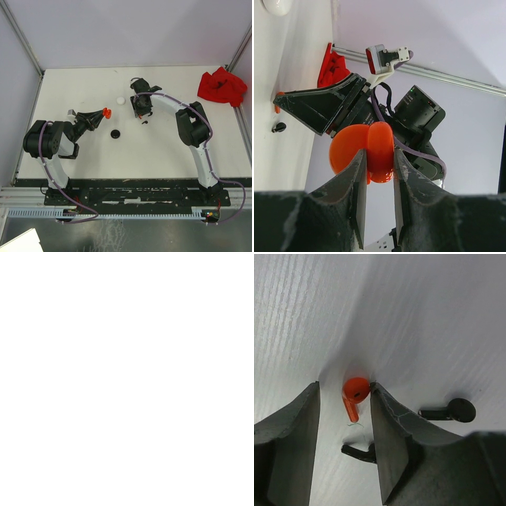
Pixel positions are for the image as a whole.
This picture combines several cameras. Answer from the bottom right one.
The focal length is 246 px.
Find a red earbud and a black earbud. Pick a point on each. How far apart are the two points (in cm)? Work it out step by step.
Red earbud: at (355, 392), depth ≈ 14.7 cm
Black earbud: at (453, 410), depth ≈ 14.4 cm
Gap in the image plane ≈ 5.9 cm
Depth gap = 14.7 − 14.4 = 0.3 cm
Straight-line distance = √(gap in the image plane² + depth gap²) = √(5.9² + 0.3²) = 5.9 cm
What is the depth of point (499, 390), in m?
0.143
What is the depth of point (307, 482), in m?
0.104
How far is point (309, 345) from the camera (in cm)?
14.4
